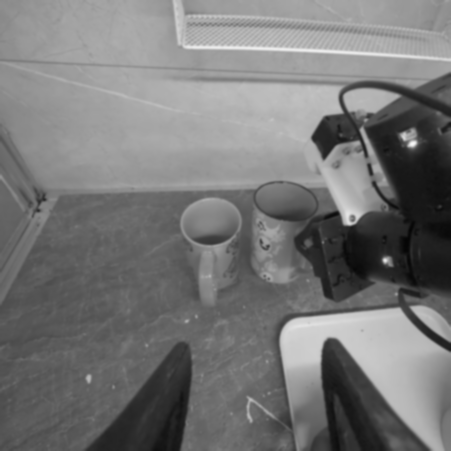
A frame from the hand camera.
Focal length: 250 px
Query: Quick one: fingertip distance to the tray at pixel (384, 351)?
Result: about 0.357 m
